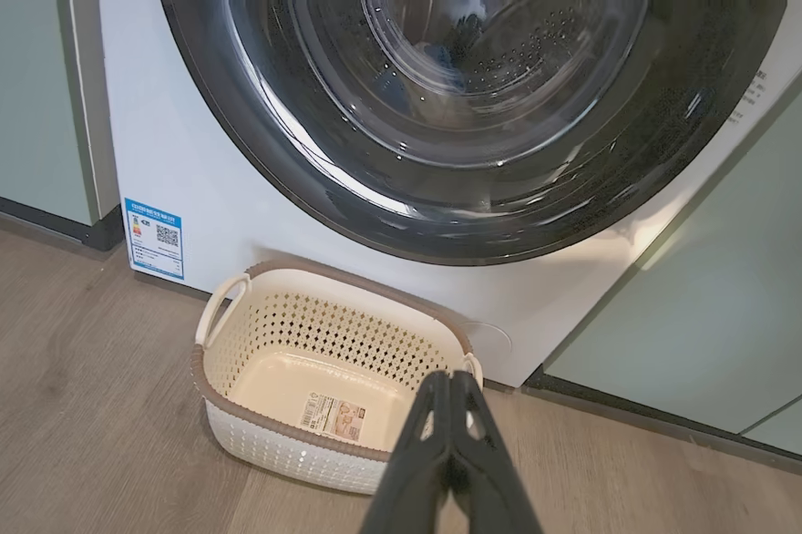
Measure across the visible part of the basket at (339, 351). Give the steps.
Actual size ≈ 24.8 cm
Edges: (295, 478), (365, 280)
Size in pixels = √((365 − 295)² + (478 − 280)²) = 210 px
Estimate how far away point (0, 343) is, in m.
0.511
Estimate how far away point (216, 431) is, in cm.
47.1
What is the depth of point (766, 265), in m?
0.519
